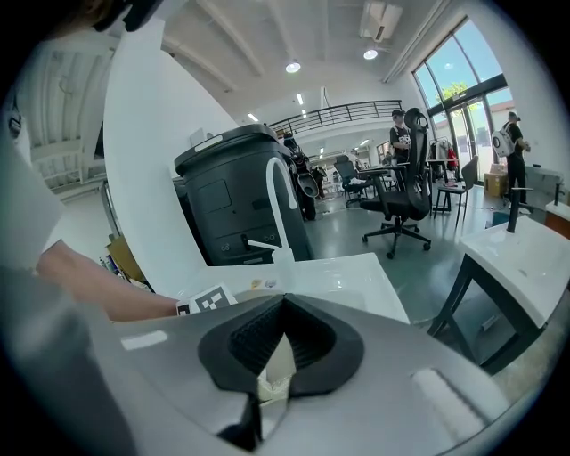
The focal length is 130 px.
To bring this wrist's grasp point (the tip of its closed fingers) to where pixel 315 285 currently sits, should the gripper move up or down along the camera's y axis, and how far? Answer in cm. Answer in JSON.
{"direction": "down", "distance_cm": 10.3}

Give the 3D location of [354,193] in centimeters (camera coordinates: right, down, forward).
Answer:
(161.6, -81.0, 285.7)

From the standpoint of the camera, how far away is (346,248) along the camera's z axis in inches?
53.71

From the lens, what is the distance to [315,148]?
504.0 cm

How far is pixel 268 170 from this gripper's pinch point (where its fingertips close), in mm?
260

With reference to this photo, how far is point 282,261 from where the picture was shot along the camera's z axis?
340mm

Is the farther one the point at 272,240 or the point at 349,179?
the point at 349,179

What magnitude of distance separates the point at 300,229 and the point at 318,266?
28.0 cm

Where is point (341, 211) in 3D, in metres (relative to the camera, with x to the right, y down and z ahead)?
(1.149, -0.349, 2.605)

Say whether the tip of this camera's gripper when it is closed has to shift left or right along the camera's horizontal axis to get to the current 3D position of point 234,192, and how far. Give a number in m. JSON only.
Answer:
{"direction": "left", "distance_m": 0.209}

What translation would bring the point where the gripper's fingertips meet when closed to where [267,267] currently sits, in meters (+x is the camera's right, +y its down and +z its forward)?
(-0.056, 0.086, 0.360)

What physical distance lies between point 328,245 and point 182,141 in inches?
91.16

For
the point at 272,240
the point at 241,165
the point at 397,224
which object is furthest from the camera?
the point at 397,224

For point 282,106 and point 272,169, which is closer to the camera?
point 272,169

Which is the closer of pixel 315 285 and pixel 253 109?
pixel 315 285

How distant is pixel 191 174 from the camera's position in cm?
52.5

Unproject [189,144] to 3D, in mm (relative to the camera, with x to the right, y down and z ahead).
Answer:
(-1306, -1145, 1424)

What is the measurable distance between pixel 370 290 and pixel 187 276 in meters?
0.66

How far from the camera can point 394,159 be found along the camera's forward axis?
5.896ft

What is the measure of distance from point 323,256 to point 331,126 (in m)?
5.32

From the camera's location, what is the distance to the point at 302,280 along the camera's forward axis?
1.219 feet

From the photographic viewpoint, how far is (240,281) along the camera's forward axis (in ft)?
1.43

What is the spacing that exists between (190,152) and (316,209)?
2920 mm

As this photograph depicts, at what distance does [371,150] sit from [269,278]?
6470 millimetres

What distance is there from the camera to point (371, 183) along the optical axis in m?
2.42

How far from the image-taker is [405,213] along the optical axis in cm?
84.0

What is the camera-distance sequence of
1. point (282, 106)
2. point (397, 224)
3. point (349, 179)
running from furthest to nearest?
point (282, 106) → point (349, 179) → point (397, 224)
